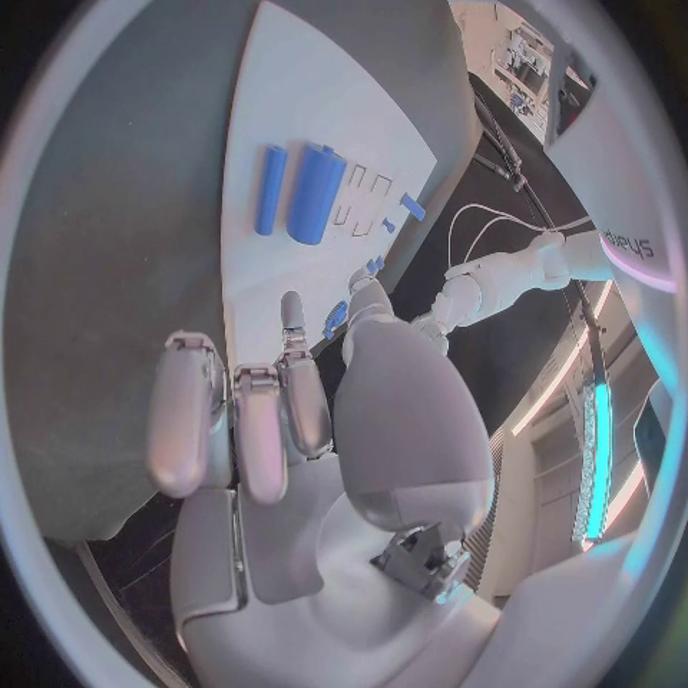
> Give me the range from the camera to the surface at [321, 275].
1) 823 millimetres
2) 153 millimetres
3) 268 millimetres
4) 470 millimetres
3
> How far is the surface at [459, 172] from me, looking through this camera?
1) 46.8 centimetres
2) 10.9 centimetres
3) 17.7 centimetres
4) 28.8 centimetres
1
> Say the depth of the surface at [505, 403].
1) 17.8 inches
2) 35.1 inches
2
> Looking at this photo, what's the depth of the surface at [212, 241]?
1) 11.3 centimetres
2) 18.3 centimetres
1
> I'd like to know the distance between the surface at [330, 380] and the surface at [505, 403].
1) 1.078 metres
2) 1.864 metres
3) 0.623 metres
1
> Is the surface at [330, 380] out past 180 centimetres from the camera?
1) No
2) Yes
1
